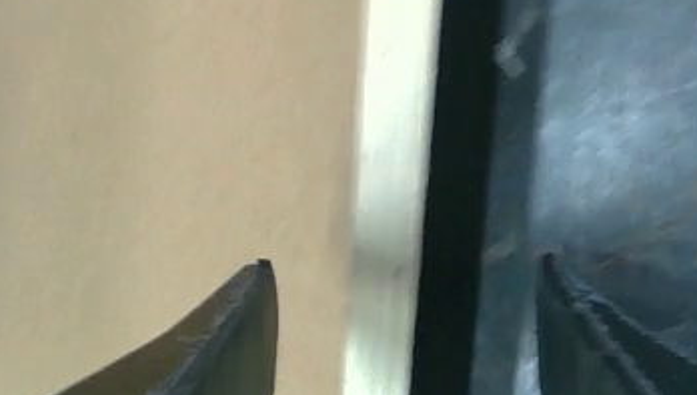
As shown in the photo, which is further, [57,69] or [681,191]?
[57,69]

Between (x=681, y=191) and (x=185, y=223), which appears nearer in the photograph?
(x=681, y=191)

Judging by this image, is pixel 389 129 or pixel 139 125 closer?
pixel 389 129

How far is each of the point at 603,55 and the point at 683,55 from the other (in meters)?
0.013

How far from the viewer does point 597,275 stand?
0.478ft

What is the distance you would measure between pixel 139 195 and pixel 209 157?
0.028 metres

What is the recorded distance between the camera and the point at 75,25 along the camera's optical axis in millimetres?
220

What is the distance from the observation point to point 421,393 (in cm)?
15.8

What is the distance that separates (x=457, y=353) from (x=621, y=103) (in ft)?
0.183

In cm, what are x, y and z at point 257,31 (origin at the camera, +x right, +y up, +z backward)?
(-1.8, 3.4, -17.8)

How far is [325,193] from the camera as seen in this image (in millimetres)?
170

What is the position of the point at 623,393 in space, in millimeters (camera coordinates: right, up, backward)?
(28, -20, -87)

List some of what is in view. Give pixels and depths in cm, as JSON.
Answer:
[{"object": "board", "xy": [53, 1], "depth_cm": 22.4}]

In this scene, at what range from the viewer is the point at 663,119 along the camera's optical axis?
5.33 inches

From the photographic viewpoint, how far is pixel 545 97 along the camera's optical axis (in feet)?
0.487

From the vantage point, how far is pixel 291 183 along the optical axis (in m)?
0.176

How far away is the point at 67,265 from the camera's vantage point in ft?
0.766

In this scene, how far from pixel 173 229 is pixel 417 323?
73 mm
